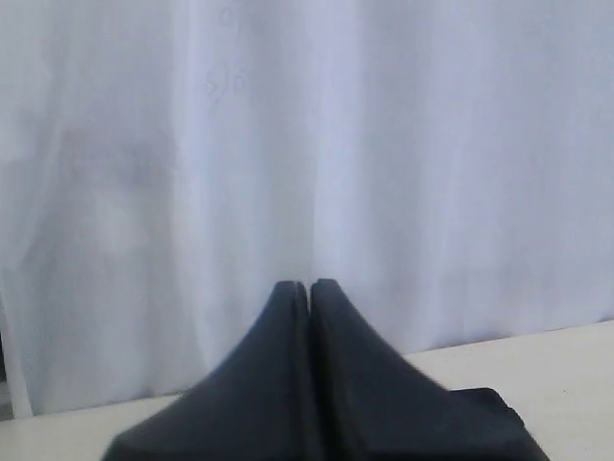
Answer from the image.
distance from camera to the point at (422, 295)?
~709 millimeters
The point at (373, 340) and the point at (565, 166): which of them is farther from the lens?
The point at (565, 166)
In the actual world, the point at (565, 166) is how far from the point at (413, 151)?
~239 millimeters
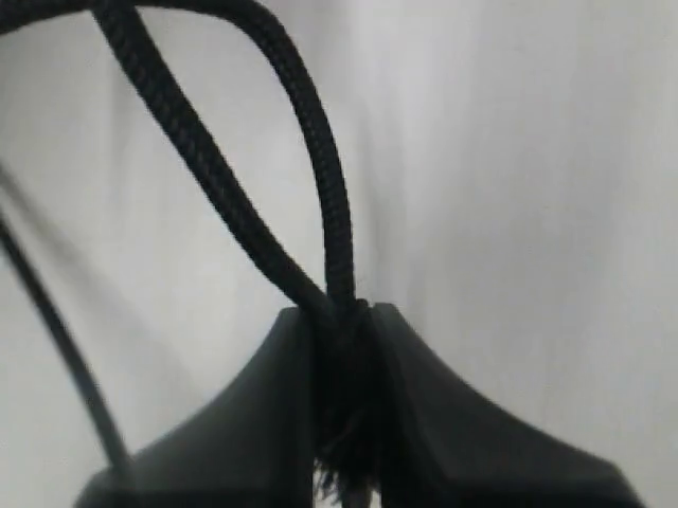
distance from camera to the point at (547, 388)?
~181 millimeters
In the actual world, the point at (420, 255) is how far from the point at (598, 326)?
~62 millimeters
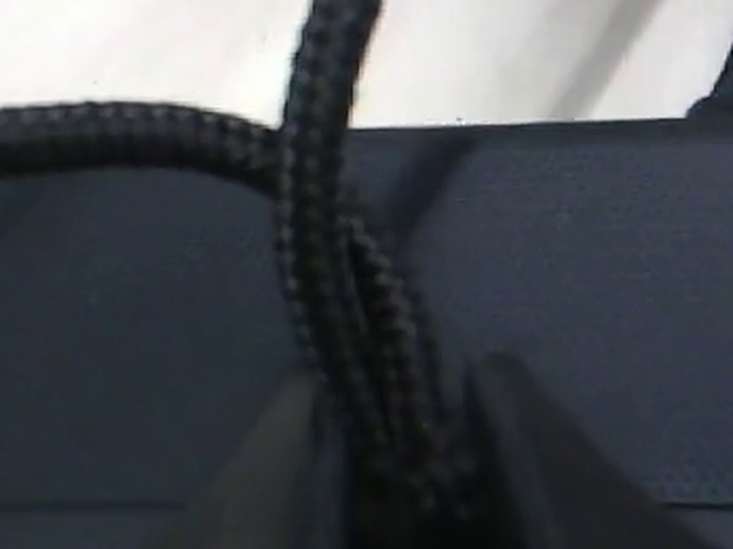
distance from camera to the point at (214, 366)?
~144 millimeters
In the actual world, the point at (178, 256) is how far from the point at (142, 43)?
~113 millimeters
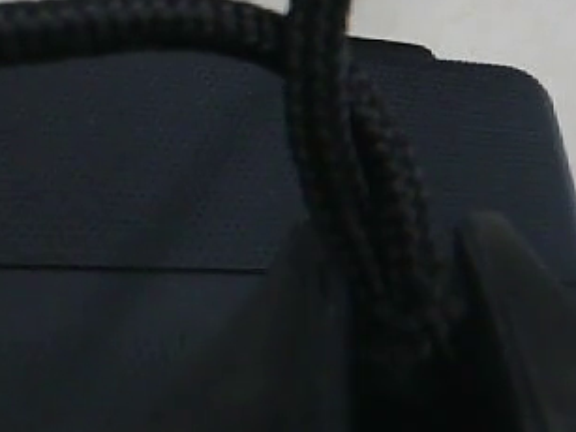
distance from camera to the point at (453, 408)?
~105 millimeters
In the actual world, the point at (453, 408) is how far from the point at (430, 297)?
~12 millimeters
